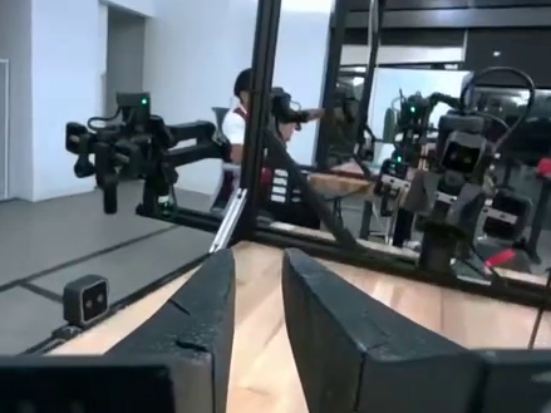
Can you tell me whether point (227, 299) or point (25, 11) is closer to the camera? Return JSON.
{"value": "point (227, 299)"}
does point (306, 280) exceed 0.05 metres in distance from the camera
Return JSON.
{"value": true}
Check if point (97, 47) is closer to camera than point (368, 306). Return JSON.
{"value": false}
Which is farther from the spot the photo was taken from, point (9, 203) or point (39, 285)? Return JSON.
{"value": "point (9, 203)"}
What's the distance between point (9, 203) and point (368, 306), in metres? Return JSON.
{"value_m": 4.51}
